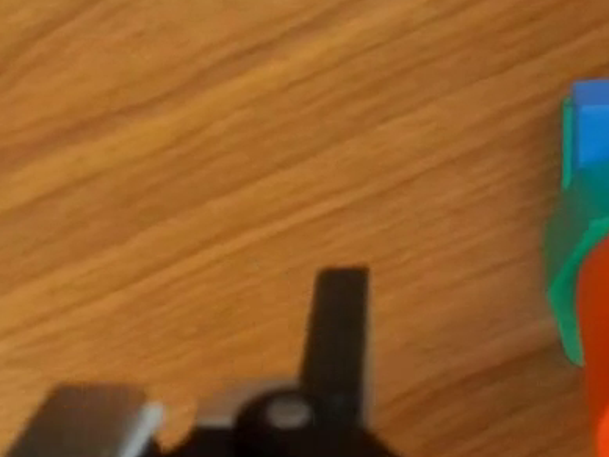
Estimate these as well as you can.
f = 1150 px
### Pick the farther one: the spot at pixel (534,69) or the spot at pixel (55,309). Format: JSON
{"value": "spot at pixel (55,309)"}

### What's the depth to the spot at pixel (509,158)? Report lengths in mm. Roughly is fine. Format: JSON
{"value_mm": 302}

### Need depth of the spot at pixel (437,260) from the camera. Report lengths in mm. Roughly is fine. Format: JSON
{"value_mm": 315}

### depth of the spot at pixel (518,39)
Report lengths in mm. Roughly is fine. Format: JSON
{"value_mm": 292}

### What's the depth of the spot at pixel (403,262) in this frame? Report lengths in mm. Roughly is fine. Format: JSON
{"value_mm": 317}

